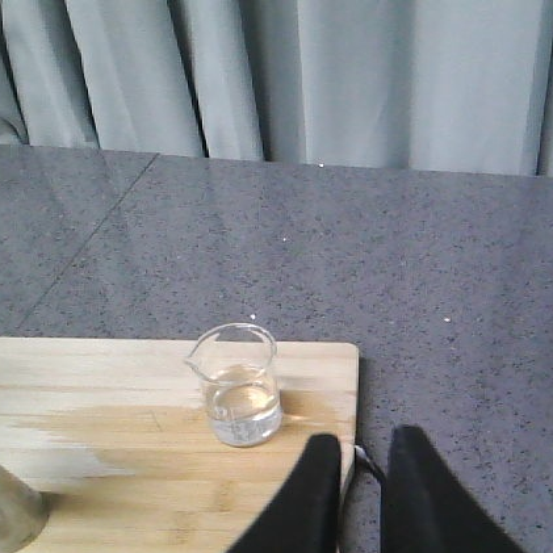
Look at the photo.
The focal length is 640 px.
Query: the jigger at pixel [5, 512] less than 13 cm from the end effector fingertips
[a] Yes
[b] No
Result: [b] No
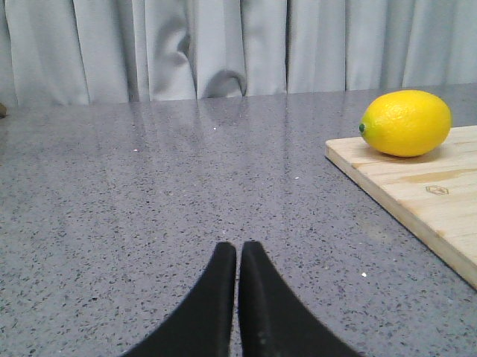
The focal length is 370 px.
Query: the yellow lemon less than 19 cm from the end effector fingertips
[a] No
[b] Yes
Result: [a] No
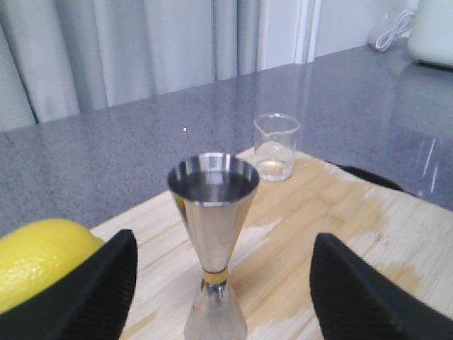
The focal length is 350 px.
Query: the yellow lemon less than 20 cm from the end effector fingertips
[a] Yes
[b] No
Result: [a] Yes
